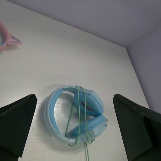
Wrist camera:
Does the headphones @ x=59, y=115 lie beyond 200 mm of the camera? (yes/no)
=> Yes.
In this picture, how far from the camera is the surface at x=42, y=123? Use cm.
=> 38.7 cm.
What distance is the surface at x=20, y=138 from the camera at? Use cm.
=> 11.1 cm.
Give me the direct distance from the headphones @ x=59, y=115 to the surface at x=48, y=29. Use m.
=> 0.385 m.
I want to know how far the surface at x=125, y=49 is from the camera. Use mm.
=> 951 mm.
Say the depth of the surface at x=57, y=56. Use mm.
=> 545 mm.
